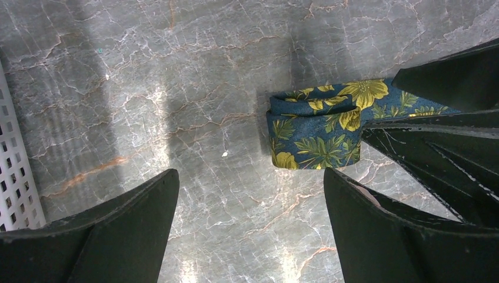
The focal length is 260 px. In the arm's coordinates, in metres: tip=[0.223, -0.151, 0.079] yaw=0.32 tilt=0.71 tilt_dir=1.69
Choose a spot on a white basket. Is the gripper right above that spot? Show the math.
White basket: pixel (21, 212)
Spot straight below the gripper: (237, 149)
Error right in the image ≈ -0.144 m
Error up in the image ≈ -0.027 m
Image right, in the arm's axes = (cos(yaw), sin(yaw)) = (cos(0.32), sin(0.32)) = (0.949, 0.315)
Image up, in the arm's axes = (-sin(yaw), cos(yaw)) = (-0.315, 0.949)
Move = error right × image right + error up × image up = -0.144 × (0.949, 0.315) + (-0.027) × (-0.315, 0.949) = (-0.128, -0.071) m
Goal = tip + move = (0.223, -0.151) + (-0.128, -0.071) = (0.095, -0.222) m
Length of the move = √((-0.128)² + (-0.071)²) = 0.146 m
Lined up (within 0.02 m)? 0.146 ≥ 0.02, so no
